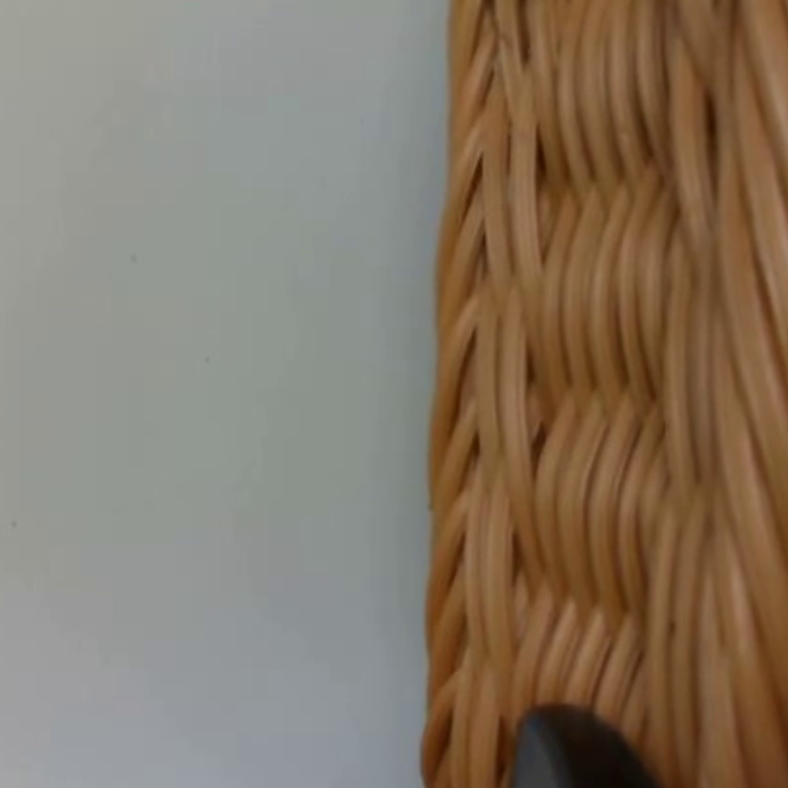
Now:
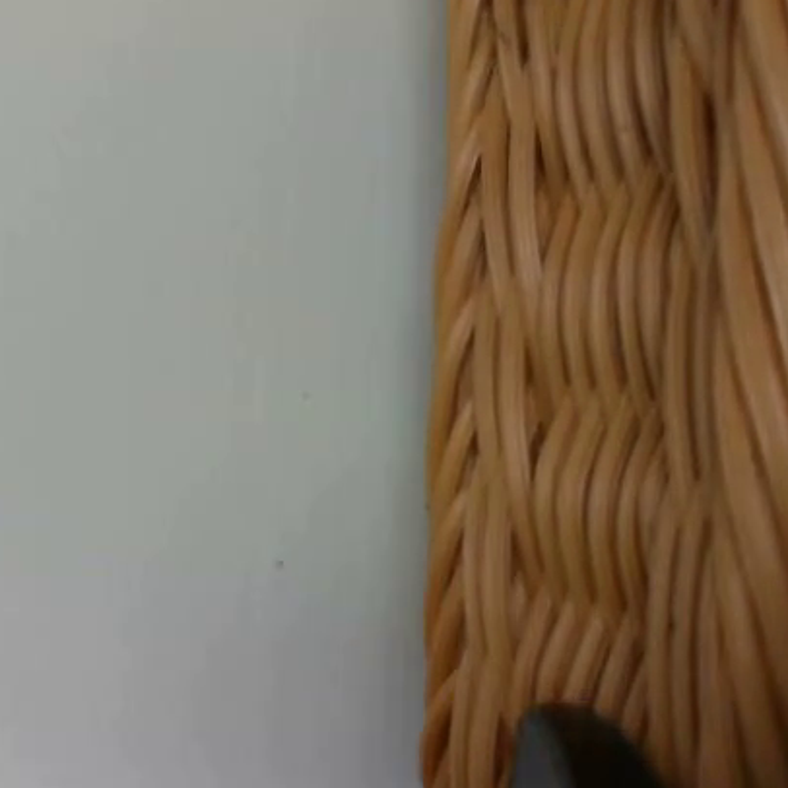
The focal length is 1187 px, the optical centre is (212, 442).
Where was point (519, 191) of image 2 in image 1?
moved
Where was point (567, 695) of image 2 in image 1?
moved
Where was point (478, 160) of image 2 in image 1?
moved
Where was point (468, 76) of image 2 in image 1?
moved
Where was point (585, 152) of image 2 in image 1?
moved
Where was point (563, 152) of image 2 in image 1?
moved
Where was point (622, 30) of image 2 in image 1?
moved
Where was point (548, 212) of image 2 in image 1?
moved
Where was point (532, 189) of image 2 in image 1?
moved
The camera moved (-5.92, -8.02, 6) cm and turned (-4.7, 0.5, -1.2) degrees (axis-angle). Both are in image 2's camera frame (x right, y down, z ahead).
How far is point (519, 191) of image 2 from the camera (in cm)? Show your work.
Match in image 1: it moved, so can't triangulate
Depth ~ 14.9 cm
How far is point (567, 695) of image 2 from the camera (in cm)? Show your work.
Match in image 1: it moved, so can't triangulate
Depth ~ 13.8 cm
